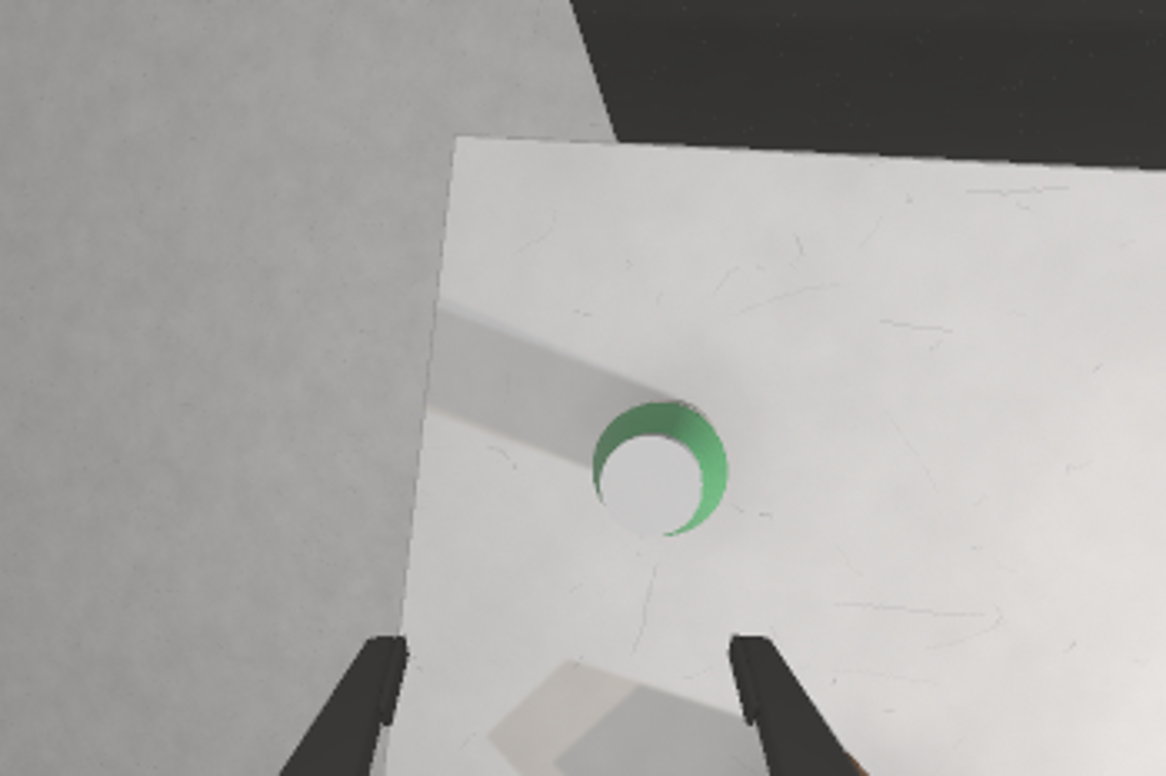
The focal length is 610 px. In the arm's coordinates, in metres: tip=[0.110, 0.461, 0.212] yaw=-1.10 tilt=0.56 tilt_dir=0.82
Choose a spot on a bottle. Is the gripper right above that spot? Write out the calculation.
Bottle: at (657, 467)
Going straight down, the gripper lands at: (642, 498)
Offset right in the picture ≈ 0.016 m
Offset up in the picture ≈ 0.031 m
Picture right, in the arm's axes = (cos(yaw), sin(yaw)) = (cos(-1.10), sin(-1.10)) = (0.454, -0.891)
Picture up, in the arm's axes = (-sin(yaw), cos(yaw)) = (0.891, 0.454)
Move = offset right * picture right + offset up * picture up = 0.016 * (0.454, -0.891) + 0.031 * (0.891, 0.454) = (0.035, 0.000) m
New position = tip + move = (0.110, 0.461) + (0.035, 0.000) = (0.145, 0.461) m
Length of the move = sqrt(0.035^2 + 0.000^2) = 0.035 m
Lined up (within 0.02 m)? 0.035 >= 0.02, so no
